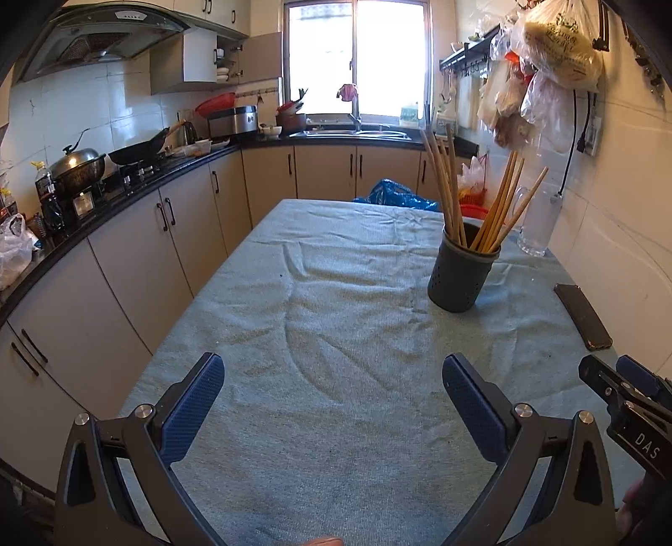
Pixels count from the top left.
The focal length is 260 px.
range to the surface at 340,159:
138 centimetres.
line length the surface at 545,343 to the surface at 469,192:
106 centimetres.
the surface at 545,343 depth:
27 centimetres.
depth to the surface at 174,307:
102 centimetres.
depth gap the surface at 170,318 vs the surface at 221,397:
78 centimetres.
